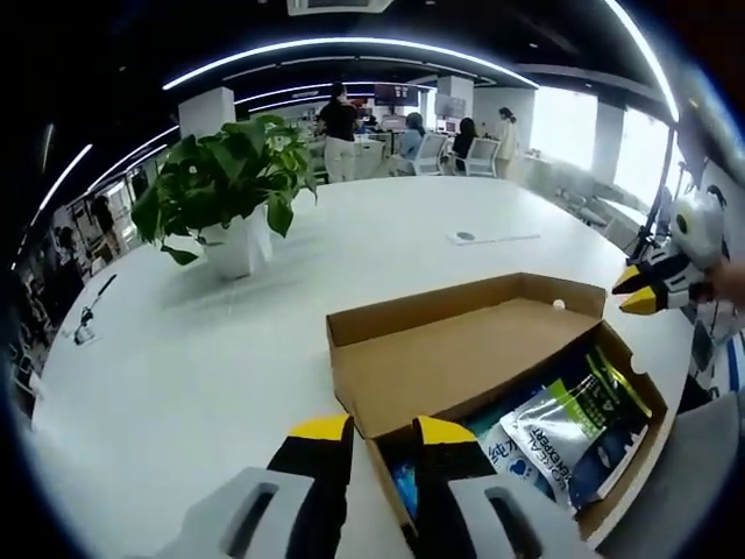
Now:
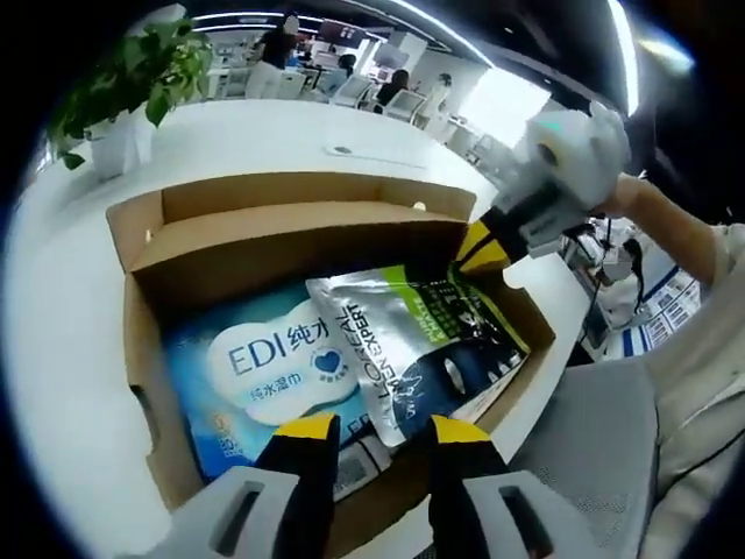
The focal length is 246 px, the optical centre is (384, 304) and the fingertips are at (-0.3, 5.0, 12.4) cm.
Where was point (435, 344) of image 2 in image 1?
[591, 438]
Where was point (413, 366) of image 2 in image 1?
[579, 462]
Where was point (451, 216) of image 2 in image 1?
[589, 315]
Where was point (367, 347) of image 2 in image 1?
[550, 458]
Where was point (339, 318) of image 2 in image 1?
[528, 442]
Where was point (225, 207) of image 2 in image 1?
[388, 331]
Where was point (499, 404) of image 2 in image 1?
[632, 468]
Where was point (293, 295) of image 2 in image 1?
[487, 422]
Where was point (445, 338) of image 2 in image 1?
[596, 430]
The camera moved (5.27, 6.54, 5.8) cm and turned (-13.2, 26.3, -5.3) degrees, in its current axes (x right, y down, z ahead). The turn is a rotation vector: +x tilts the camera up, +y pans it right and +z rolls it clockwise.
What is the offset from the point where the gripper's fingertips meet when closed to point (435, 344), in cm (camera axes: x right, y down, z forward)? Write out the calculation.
Same point in image 1: (591, 438)
Lens distortion: too large to triangulate
Estimated depth: about 16.2 cm
Right of the camera: about 3.5 cm
Down from the camera: about 2.7 cm
Offset = (right, down, depth) - fingertips = (3.5, 2.7, 16.2) - (-0.3, 5.0, 12.4) = (3.8, -2.3, 3.8) cm
Is that point where the fingertips would close? no
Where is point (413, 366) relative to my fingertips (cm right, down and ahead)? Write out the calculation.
Same point in image 1: (579, 462)
Lens distortion: too large to triangulate
Estimated depth: about 14.6 cm
Right of the camera = (x - centre x) * depth / focal length = (413 - 384) * 14.6 / 246 = 1.7 cm
Down from the camera = (y - centre y) * depth / focal length = (366 - 304) * 14.6 / 246 = 3.7 cm
Offset = (right, down, depth) - fingertips = (1.7, 3.7, 14.6) - (-0.3, 5.0, 12.4) = (2.0, -1.3, 2.2) cm
Is that point where the fingertips would close? no
